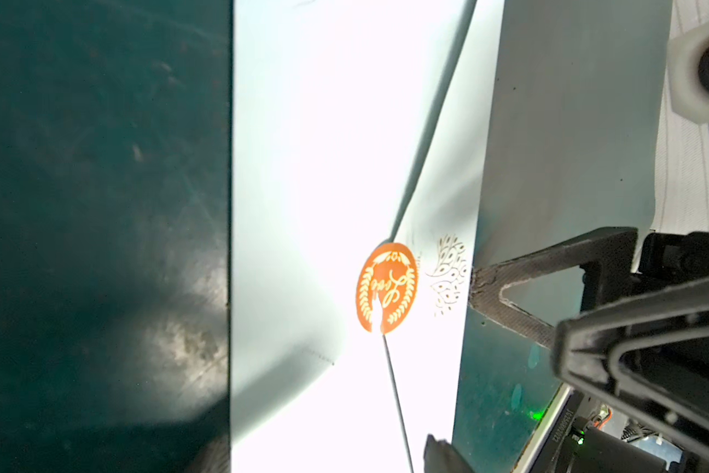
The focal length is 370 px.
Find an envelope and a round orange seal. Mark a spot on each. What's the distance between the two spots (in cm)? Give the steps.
Envelope: at (351, 13), depth ≈ 10.0 cm
Round orange seal: at (384, 285), depth ≈ 12.8 cm
Difference across the image ≈ 7.2 cm
Depth difference = 12.8 - 10.0 = 2.8 cm
Straight-line distance = sqrt(difference across the image^2 + depth difference^2) = sqrt(7.2^2 + 2.8^2) = 7.7 cm
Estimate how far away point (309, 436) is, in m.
0.117
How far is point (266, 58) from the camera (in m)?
0.086
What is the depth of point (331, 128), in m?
0.102
